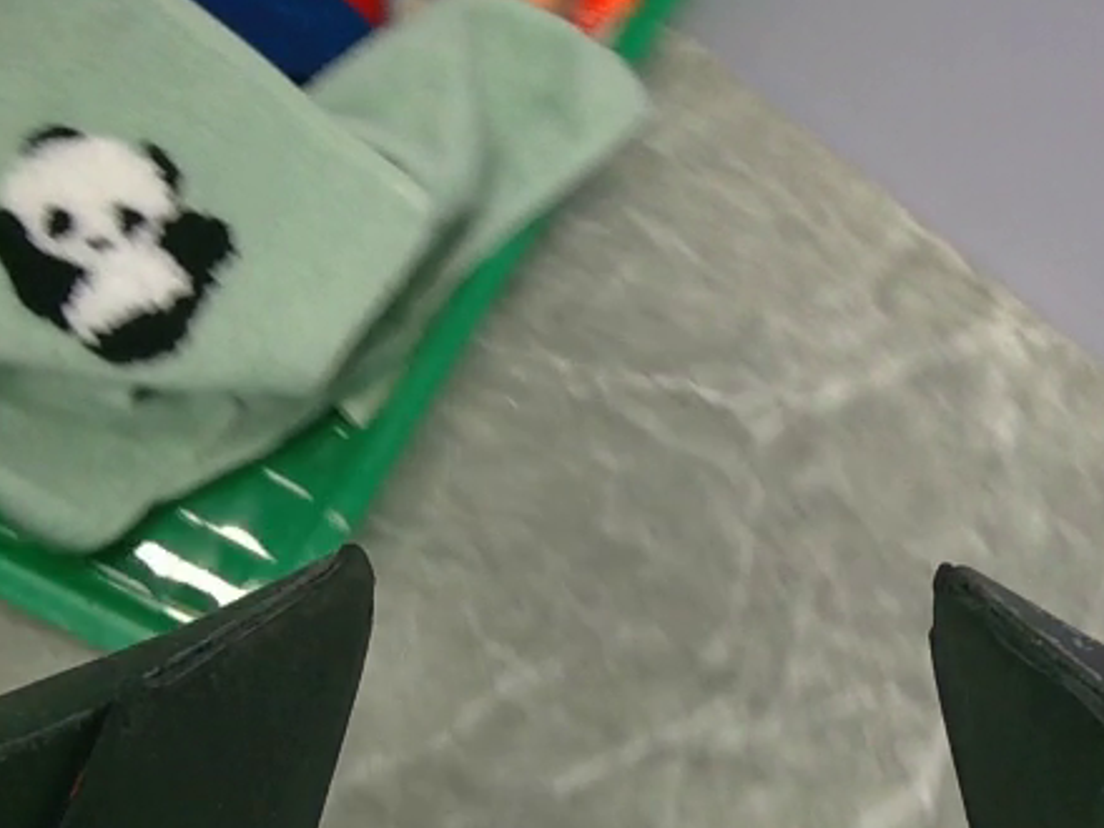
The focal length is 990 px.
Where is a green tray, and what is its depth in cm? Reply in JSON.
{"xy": [264, 530], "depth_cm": 35.0}
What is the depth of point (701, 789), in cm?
41.1
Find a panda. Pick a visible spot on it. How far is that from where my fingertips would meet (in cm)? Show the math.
Where the fingertips would meet: pixel (647, 582), depth ~ 14.9 cm
Panda: pixel (164, 272), depth ~ 27.7 cm
Ahead = object depth - fingertip depth = 27.7 - 14.9 = 12.8 cm
Right of the fingertips ~ -14.2 cm
Down from the fingertips ~ -7.3 cm
Straight-line distance = sqrt(ahead**2 + right**2 + down**2) = sqrt(12.8**2 + (-14.2)**2 + (-7.3)**2) = 20.5 cm
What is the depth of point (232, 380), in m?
0.291
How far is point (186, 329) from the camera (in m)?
0.282
